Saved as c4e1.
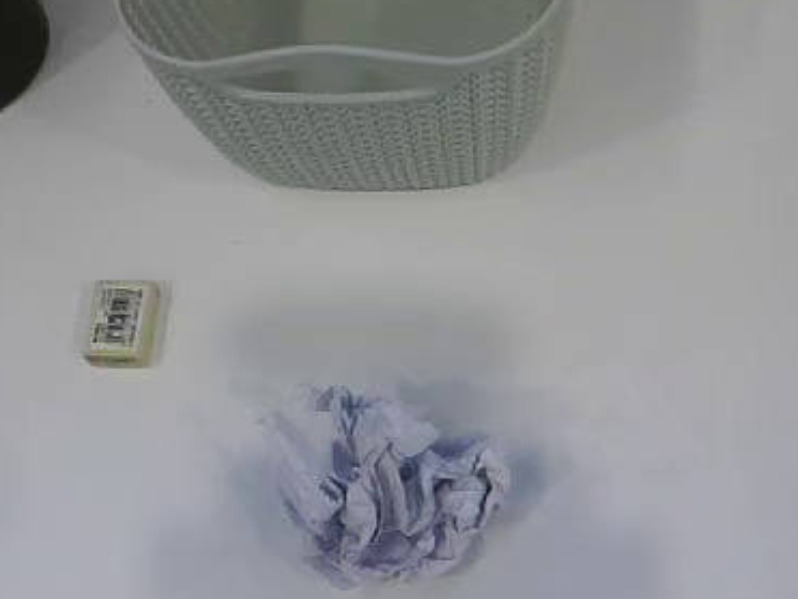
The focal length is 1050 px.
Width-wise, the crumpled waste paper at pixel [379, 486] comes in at 7.4 centimeters.
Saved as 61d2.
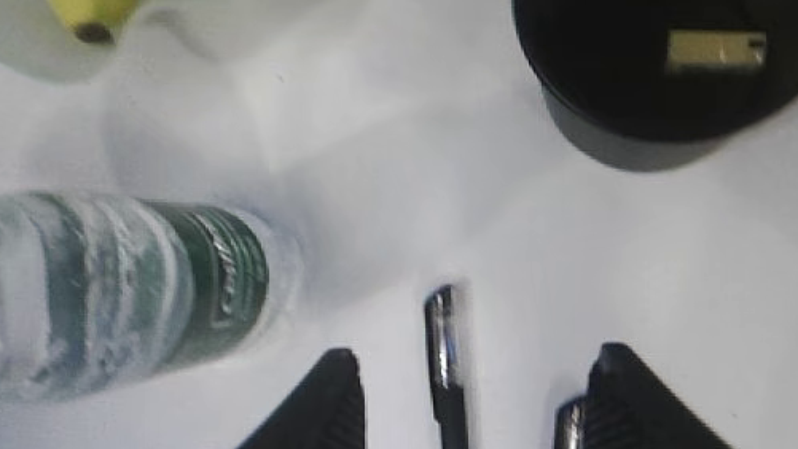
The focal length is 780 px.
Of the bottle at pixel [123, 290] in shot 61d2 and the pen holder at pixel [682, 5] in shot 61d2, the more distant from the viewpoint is the pen holder.
